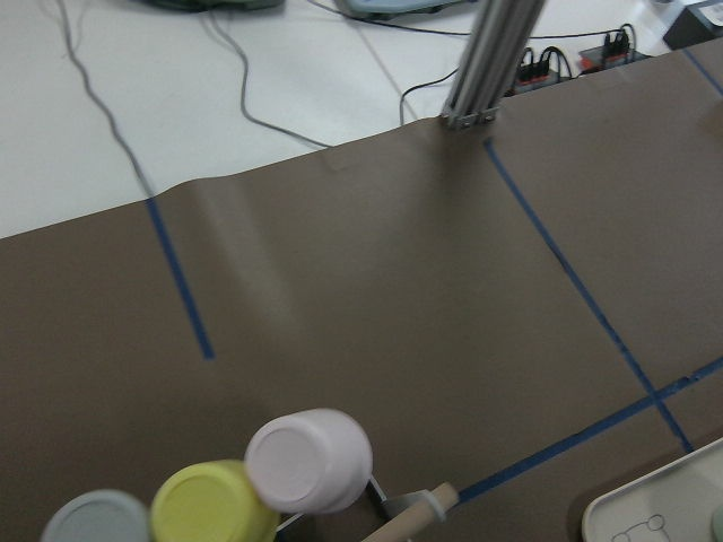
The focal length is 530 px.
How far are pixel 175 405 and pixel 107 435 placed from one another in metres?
0.06

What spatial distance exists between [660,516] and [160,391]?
1.472ft

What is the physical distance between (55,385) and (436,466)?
348mm

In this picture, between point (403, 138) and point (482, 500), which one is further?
point (403, 138)

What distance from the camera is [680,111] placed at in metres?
0.71

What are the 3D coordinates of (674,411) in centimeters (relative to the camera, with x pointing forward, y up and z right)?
(49.7, -13.1, 29.7)

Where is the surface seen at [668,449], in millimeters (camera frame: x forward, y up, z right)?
(477, -161, 279)

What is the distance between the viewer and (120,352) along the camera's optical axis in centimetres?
49.2

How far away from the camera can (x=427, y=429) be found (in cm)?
47.3

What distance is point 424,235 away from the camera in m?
0.58

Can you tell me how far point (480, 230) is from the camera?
59.4 centimetres

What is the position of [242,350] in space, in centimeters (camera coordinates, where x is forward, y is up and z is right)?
(50.1, -7.3, -11.4)

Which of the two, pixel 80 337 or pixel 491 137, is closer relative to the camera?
pixel 80 337

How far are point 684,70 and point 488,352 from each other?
22.46 inches

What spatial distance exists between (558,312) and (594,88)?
374 millimetres

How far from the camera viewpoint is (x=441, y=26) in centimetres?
88.4

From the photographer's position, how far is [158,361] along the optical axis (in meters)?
0.49

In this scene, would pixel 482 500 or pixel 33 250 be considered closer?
pixel 482 500

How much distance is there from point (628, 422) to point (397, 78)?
22.65 inches

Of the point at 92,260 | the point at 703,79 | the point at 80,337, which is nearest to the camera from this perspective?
the point at 80,337

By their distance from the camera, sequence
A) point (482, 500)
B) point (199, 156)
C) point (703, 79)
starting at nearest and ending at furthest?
point (482, 500), point (199, 156), point (703, 79)

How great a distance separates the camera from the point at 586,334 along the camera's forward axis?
0.53m

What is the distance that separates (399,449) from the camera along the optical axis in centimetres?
46.3
